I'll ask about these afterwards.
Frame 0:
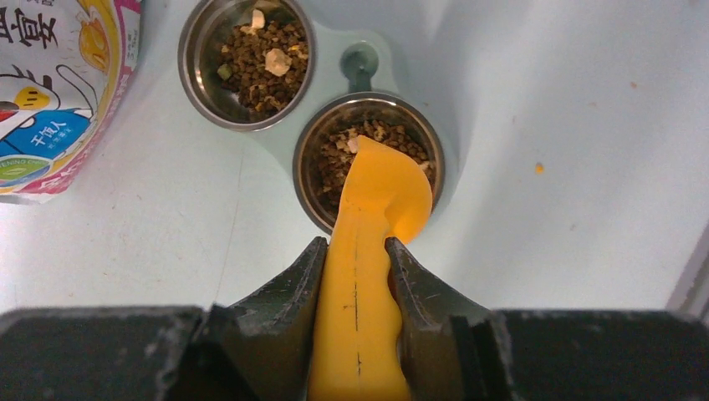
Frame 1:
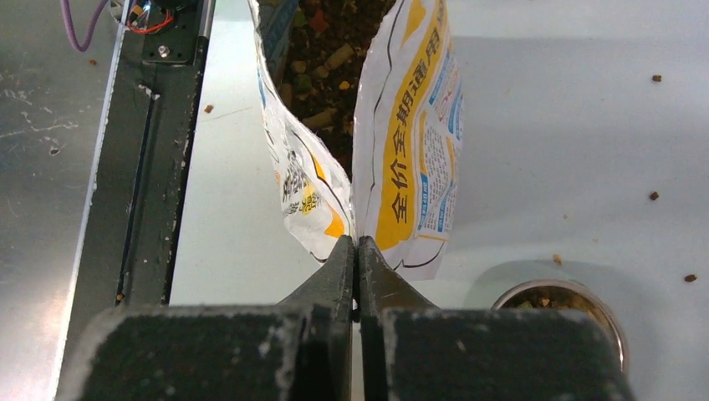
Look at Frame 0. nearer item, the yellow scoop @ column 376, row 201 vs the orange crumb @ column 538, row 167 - The yellow scoop.
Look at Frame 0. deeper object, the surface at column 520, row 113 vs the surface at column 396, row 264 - The surface at column 520, row 113.
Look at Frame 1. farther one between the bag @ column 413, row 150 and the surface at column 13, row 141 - The surface at column 13, row 141.
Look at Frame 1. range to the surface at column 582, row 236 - 39.4 cm.
